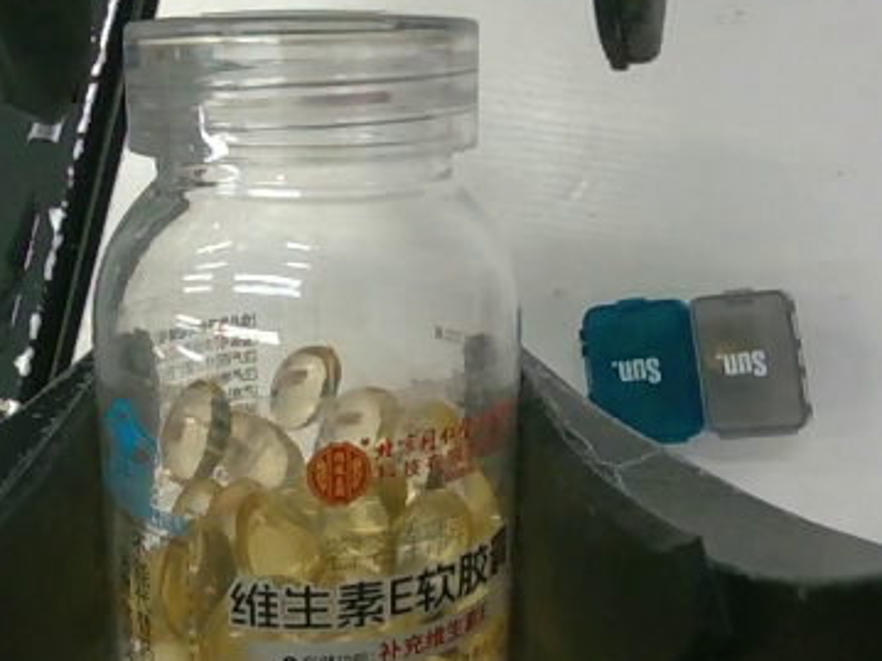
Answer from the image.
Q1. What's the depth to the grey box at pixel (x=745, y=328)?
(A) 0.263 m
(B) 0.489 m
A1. (A)

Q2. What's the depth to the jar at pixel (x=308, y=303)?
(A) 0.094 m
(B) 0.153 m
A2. (A)

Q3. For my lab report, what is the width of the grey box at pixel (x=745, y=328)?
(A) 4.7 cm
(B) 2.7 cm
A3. (B)

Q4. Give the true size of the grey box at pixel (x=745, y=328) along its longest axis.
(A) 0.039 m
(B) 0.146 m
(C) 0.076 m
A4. (A)

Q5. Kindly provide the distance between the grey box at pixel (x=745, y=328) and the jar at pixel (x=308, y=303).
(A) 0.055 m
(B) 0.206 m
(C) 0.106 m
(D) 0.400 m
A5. (B)

